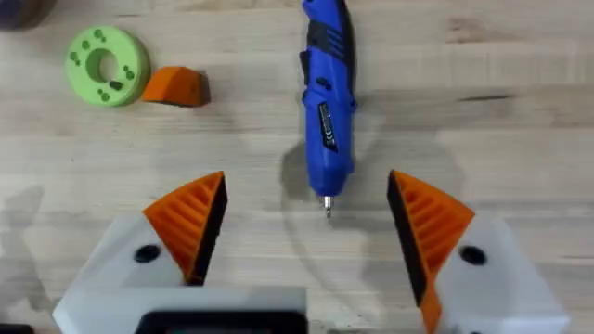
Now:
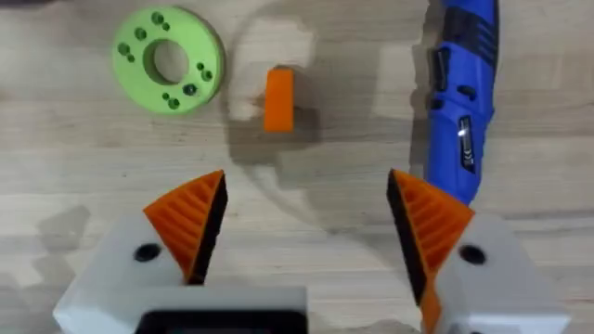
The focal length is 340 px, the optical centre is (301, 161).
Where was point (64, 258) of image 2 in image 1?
[23, 233]
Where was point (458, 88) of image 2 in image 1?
[317, 80]
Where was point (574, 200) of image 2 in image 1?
[460, 194]
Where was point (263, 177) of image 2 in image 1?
[177, 163]
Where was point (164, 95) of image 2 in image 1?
[99, 90]
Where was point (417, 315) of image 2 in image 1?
[322, 310]
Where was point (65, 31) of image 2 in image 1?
[41, 48]
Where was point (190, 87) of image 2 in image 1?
[116, 84]
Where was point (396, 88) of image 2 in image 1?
[284, 88]
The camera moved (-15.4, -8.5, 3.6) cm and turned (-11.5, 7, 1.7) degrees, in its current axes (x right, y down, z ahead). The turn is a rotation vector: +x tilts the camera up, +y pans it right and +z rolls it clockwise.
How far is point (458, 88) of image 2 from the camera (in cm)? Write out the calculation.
Match in image 1: (317, 80)
Lens distortion: small
Corrected for the turn = (317, 80) rotated by (11.5, -7, -1.7) degrees = (271, 3)
Shift in x = 271 − 458 = -187 px
Pixels from centre = 271 − 301 = -30 px
Depth = (focal length × move right − pixels from centre × move ahead) ÷ shift = (340 × (-15.4) − (-30) × 3.6) ÷ (-187) = (-5236 − (-108)) ÷ (-187) = -5128 ÷ (-187) = 27.4 cm
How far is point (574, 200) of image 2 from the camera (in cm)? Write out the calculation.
Match in image 1: (460, 194)
Lens distortion: small
Corrected for the turn = (460, 194) rotated by (11.5, -7, -1.7) degrees = (412, 122)
Shift in x = 412 − 574 = -162 px
Pixels from centre = 412 − 301 = 111 px
Depth = (focal length × move right − pixels from centre × move ahead) ÷ shift = (340 × (-15.4) − 111 × 3.6) ÷ (-162) = (-5236 − 399.6) ÷ (-162) = -5635.6 ÷ (-162) = 34.8 cm
